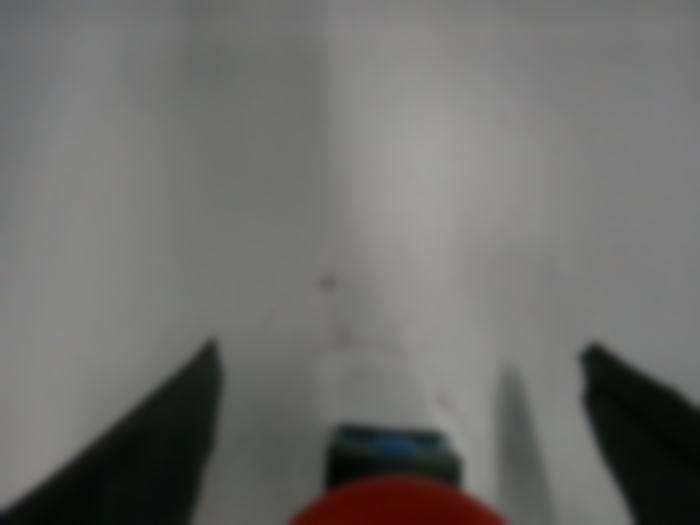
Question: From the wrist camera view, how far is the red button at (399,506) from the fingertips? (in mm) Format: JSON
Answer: {"result_mm": 37}

